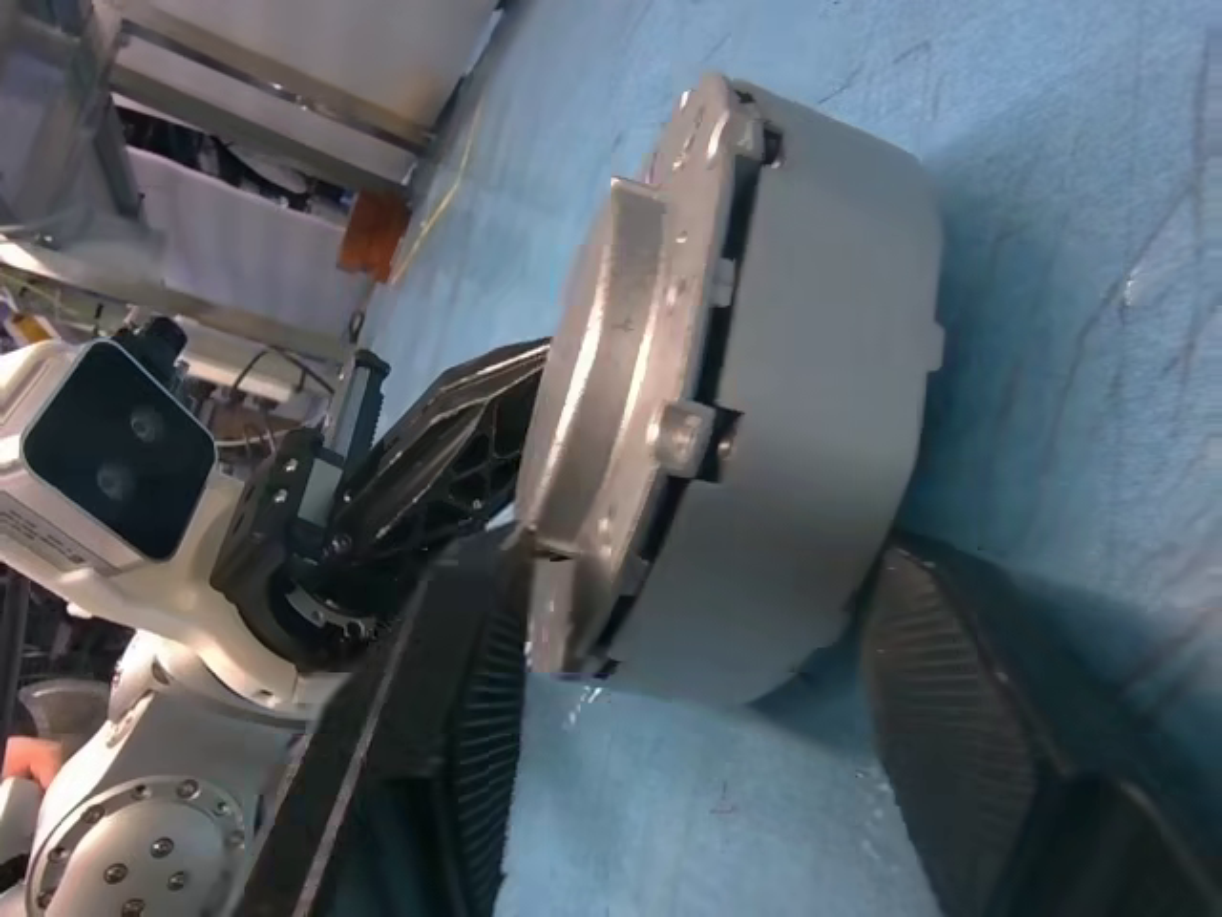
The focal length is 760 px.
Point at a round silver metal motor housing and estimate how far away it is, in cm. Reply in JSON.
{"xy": [718, 459], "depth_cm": 8.3}
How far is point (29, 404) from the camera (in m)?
0.15
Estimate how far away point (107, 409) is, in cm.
15.8
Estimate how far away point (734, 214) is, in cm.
8.9
